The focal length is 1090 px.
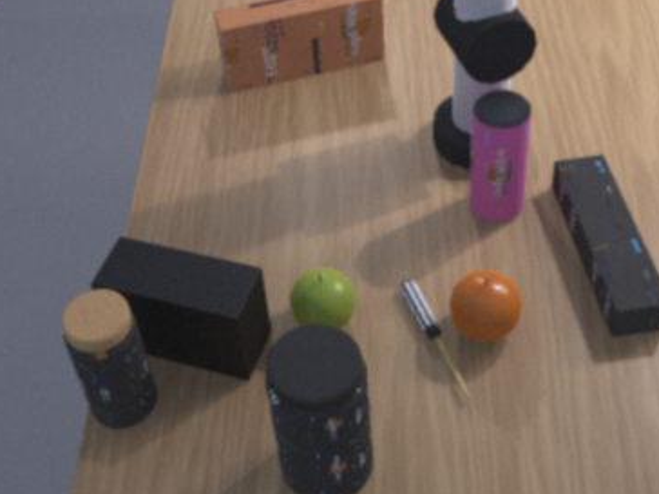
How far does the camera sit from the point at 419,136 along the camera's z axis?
117.9 centimetres

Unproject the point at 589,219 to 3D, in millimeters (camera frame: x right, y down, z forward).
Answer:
(242, -26, 1034)

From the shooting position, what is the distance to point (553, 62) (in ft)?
4.09

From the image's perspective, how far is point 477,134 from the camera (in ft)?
3.33

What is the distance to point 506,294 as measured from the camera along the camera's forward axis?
3.149 feet

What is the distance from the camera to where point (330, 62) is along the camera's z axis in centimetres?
125.0

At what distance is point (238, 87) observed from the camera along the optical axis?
124.3 centimetres

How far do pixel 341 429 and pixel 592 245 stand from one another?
0.33m

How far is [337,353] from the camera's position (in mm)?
814

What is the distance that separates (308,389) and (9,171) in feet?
5.89

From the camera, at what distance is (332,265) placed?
1065 mm

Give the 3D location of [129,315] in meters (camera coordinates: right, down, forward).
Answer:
(-0.163, 0.056, 0.881)

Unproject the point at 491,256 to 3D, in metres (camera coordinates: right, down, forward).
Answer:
(0.156, 0.008, 1.061)

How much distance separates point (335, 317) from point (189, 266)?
0.14 meters

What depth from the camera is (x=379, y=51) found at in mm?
1257
